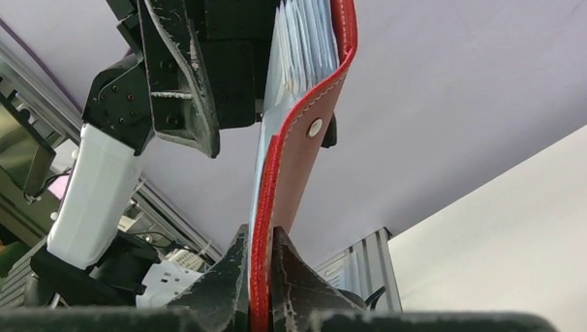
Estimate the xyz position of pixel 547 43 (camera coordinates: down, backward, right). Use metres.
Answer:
(-0.173, -0.619, 0.358)

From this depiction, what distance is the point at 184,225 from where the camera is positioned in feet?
2.589

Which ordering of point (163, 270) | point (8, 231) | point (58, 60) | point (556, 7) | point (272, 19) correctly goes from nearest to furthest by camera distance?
point (272, 19)
point (163, 270)
point (556, 7)
point (58, 60)
point (8, 231)

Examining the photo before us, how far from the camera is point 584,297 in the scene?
0.436m

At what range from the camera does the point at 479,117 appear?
26.48 inches

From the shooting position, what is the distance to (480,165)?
0.705m

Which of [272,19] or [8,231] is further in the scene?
[8,231]

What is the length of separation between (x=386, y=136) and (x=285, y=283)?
0.633 metres

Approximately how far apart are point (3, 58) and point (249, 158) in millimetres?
433

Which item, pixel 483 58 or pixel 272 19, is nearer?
pixel 272 19

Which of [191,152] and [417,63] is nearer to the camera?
[417,63]

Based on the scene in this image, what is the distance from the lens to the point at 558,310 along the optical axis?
443 millimetres

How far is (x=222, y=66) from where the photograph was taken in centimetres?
24.0

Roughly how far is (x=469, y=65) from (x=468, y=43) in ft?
0.106

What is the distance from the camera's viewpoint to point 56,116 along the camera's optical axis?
695 mm

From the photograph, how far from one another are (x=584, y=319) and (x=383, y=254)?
0.323 metres

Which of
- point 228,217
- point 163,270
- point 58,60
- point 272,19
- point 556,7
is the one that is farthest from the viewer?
point 228,217

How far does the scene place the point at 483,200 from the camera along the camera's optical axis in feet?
2.133

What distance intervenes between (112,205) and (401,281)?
0.435 metres

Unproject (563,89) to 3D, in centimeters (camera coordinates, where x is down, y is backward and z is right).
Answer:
(-11.2, -64.3, 39.5)

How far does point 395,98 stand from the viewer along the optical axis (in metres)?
0.671

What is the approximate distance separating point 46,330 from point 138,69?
31.5cm

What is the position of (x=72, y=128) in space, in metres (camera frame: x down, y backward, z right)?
(-0.065, -0.702, -0.382)
